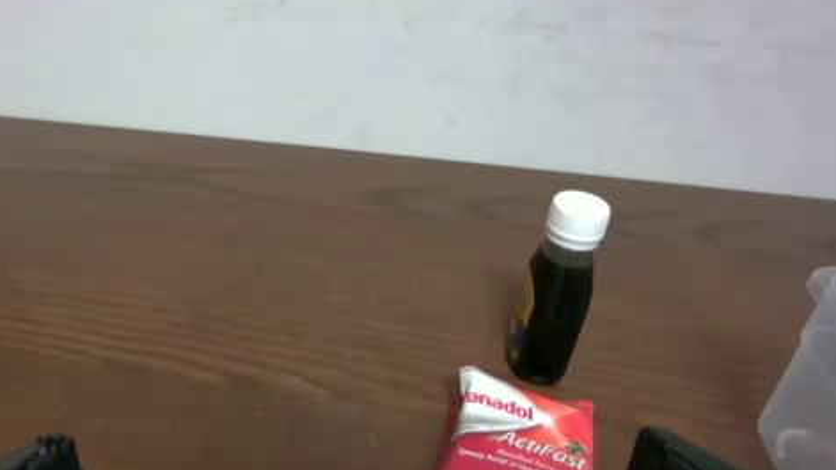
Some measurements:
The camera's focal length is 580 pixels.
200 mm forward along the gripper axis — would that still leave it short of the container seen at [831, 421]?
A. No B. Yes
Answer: A. No
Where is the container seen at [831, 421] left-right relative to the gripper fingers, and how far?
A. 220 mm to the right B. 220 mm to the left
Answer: A. 220 mm to the right
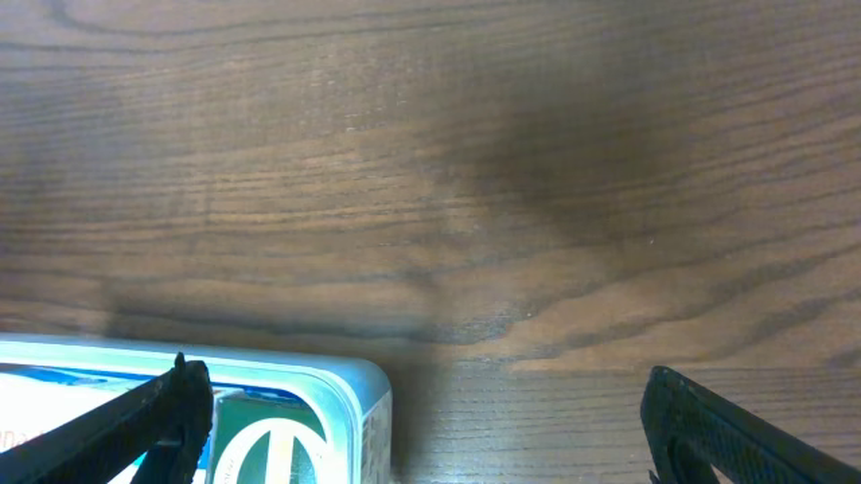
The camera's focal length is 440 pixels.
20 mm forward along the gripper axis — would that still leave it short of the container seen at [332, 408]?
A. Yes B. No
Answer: A. Yes
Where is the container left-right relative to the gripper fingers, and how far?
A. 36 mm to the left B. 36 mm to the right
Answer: A. 36 mm to the left
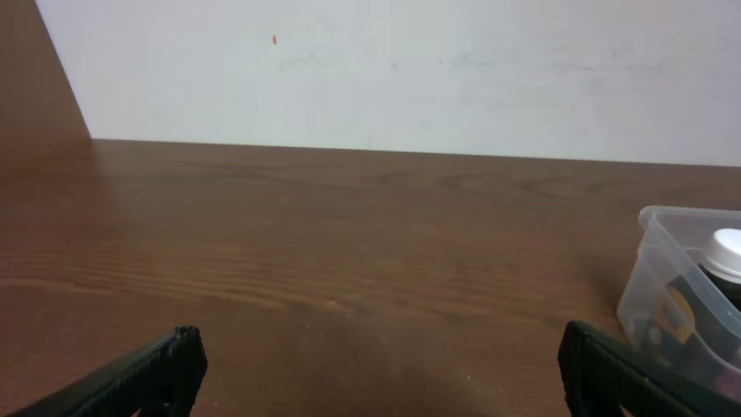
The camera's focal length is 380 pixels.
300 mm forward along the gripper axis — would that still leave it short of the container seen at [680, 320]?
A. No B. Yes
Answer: A. No
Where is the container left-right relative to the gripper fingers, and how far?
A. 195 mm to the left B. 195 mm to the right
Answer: B. 195 mm to the right
